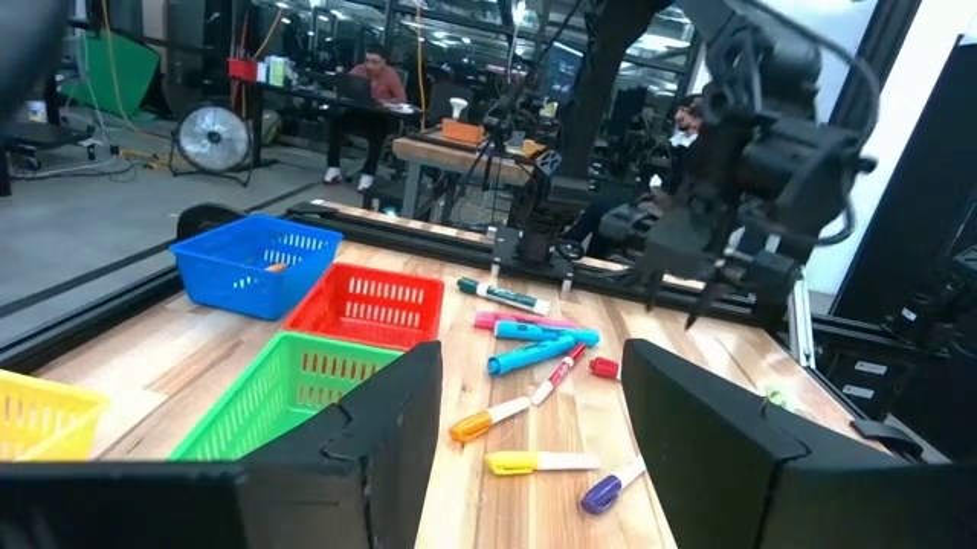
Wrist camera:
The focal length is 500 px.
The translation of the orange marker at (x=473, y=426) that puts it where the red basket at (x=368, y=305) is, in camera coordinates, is 11.3 cm left, 8.5 cm up and 13.2 cm forward.
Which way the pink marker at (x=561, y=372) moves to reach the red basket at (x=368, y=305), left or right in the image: left.
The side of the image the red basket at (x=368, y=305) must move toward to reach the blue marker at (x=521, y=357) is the right.
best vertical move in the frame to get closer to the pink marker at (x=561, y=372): down
